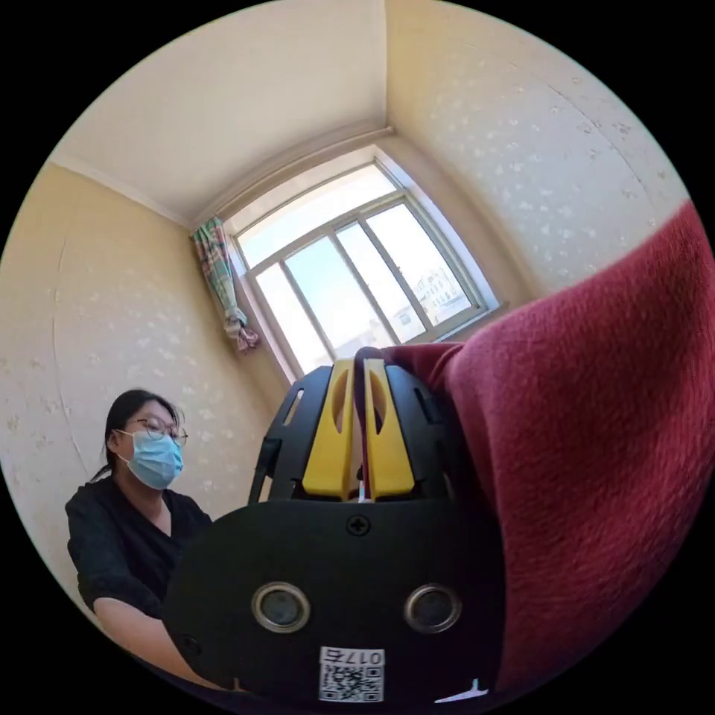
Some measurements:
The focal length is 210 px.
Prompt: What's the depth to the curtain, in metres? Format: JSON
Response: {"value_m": 1.48}

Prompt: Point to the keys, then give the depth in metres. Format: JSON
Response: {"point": null, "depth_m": null}

